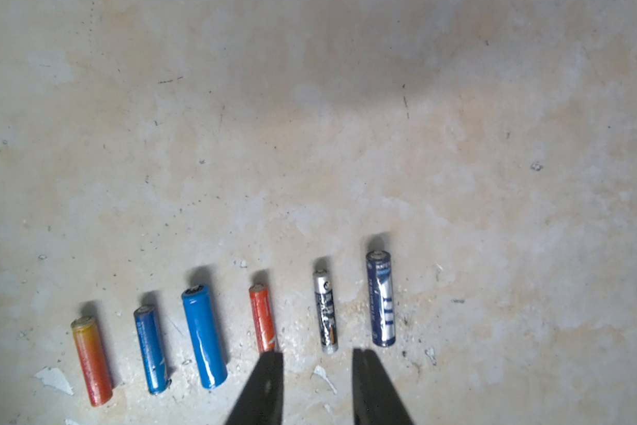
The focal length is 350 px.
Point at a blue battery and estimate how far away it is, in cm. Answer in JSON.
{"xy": [197, 307], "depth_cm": 17.7}
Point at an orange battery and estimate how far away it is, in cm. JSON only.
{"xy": [84, 326], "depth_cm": 17.5}
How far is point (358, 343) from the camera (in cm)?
20.3
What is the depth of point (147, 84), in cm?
17.6
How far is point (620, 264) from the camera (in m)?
0.217
